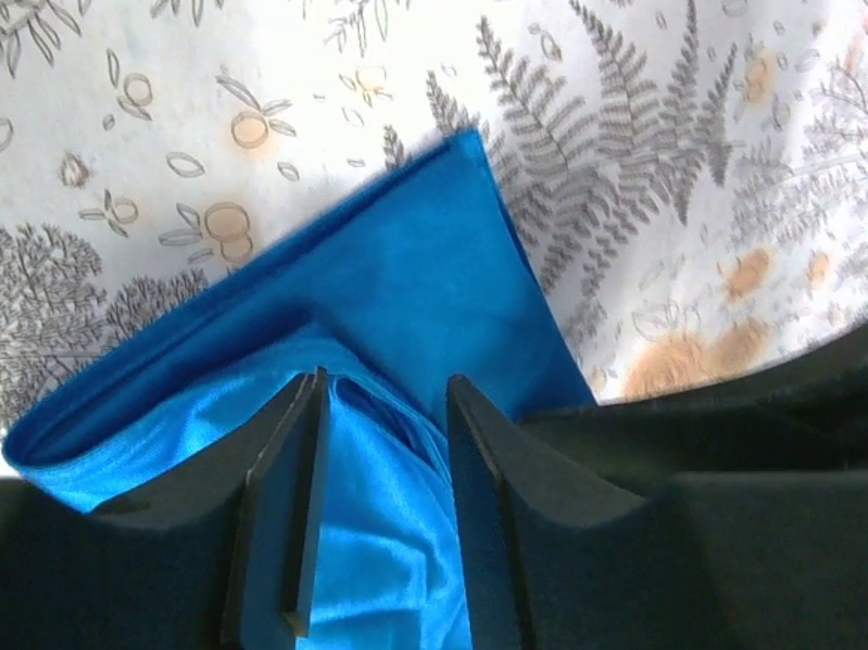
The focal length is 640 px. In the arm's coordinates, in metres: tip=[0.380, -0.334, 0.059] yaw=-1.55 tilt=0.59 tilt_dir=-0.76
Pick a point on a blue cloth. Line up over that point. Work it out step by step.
Blue cloth: at (391, 298)
Spot straight below the gripper: (326, 310)
Gap right in the picture ≈ 0.020 m
Gap up in the picture ≈ 0.001 m
Picture right, in the arm's axes = (cos(yaw), sin(yaw)) = (cos(-1.55), sin(-1.55)) = (0.021, -1.000)
Picture up, in the arm's axes = (-sin(yaw), cos(yaw)) = (1.000, 0.021)
Move = gap right · picture right + gap up · picture up = 0.020 · (0.021, -1.000) + 0.001 · (1.000, 0.021) = (0.001, -0.020) m
New position = tip + move = (0.380, -0.334) + (0.001, -0.020) = (0.381, -0.354) m
Length of the move = √(0.001² + (-0.020)²) = 0.02002 m
Already lined up (within 0.02 m)? 0.02002 ≥ 0.02, so no
